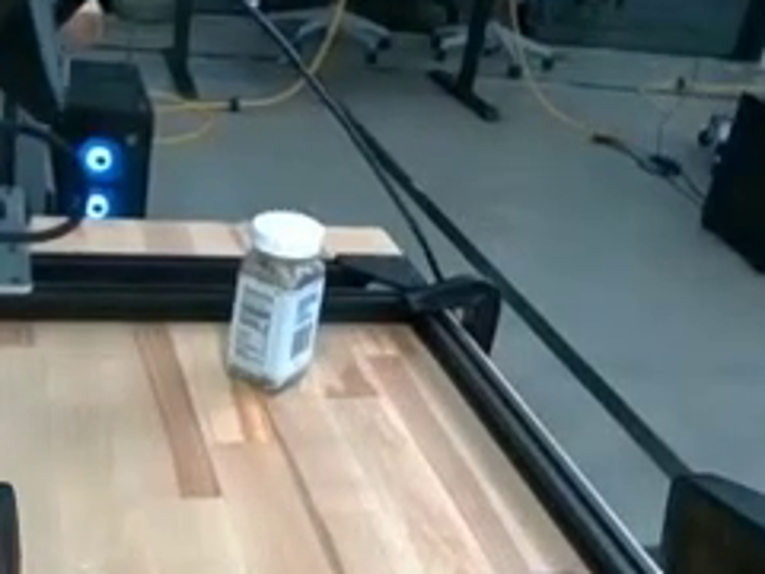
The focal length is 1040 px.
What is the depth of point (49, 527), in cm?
52.8
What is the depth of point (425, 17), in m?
5.032
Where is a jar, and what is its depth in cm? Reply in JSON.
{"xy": [278, 304], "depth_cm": 64.3}
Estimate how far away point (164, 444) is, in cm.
60.5
